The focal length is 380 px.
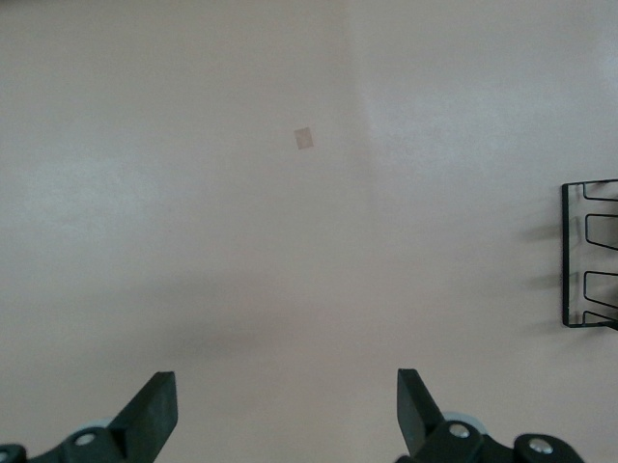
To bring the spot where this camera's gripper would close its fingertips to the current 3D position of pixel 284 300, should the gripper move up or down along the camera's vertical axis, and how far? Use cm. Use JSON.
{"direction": "down", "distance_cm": 4.0}

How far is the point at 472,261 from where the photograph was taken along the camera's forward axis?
0.58 meters

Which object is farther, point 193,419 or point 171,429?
point 193,419

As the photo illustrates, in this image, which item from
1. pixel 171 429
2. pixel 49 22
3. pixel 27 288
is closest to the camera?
pixel 171 429

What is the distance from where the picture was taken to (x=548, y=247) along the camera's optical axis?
1.894 ft

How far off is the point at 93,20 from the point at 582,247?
0.82 m

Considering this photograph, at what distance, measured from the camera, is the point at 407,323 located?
59.0 centimetres

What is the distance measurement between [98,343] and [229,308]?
22.3 cm

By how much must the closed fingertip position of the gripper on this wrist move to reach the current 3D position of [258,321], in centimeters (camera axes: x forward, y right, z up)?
(42.9, -7.5, -7.4)

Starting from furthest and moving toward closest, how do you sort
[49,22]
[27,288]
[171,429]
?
[27,288] → [49,22] → [171,429]

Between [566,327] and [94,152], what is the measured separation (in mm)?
788

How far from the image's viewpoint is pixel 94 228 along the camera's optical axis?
0.58 meters

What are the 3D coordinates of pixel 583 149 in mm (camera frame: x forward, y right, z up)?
(563, 413, 130)

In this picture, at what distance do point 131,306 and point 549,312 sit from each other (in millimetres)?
663

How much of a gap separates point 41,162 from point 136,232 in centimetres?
18.2

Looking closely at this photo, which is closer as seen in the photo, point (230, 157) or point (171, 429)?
point (171, 429)

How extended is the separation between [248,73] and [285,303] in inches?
13.98

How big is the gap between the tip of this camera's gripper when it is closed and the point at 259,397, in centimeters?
48.9

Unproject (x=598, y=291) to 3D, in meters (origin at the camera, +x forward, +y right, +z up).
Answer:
(0.582, 0.449, -0.088)

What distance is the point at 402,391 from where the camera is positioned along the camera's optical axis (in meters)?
0.14

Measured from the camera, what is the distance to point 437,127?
563 mm

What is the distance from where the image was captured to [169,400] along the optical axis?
14.5 centimetres

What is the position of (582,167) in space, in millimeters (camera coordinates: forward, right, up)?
(565, 413, 104)

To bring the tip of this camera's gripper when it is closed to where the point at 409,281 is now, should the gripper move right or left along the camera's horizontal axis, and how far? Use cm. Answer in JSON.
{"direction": "right", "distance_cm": 16.3}

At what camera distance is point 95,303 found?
594 millimetres

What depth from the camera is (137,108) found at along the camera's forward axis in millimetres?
566

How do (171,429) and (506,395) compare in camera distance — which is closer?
(171,429)
